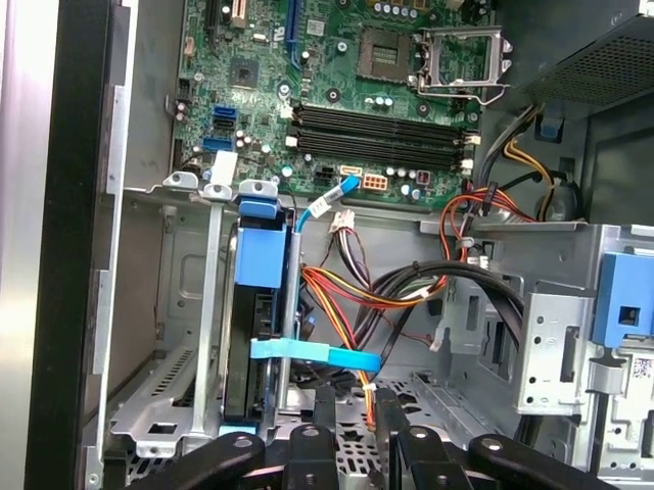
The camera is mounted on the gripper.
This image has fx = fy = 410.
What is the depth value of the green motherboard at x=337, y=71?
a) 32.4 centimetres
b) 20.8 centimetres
a
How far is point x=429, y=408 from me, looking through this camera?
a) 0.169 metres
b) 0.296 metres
b
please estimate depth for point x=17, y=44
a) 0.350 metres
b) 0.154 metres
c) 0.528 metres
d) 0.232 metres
b
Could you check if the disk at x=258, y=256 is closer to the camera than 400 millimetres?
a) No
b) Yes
b
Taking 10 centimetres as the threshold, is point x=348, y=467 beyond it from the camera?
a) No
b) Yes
b
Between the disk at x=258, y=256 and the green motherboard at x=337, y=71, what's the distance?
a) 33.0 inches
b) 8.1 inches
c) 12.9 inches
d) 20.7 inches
b
